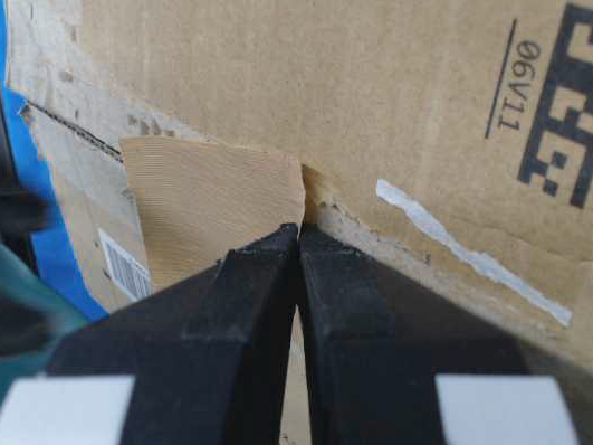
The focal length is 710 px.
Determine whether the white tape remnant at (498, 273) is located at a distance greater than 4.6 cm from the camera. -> Yep.
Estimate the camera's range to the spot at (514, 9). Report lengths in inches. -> Roughly 3.2 in.
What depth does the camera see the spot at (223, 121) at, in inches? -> Roughly 5.3 in.
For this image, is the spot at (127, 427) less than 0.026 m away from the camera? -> Nope.
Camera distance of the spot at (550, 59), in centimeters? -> Roughly 8.1 cm.
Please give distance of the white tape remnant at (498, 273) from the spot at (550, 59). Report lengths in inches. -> Roughly 1.1 in.
